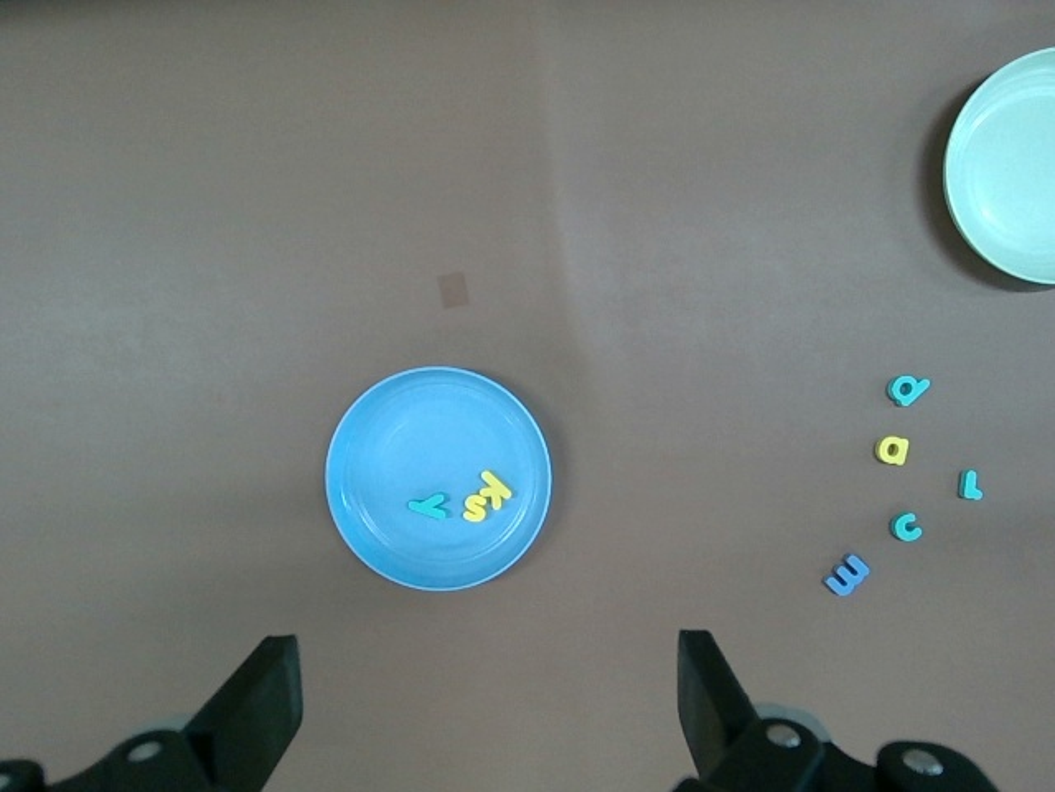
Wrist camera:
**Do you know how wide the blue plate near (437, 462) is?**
Approx. 19.7 cm.

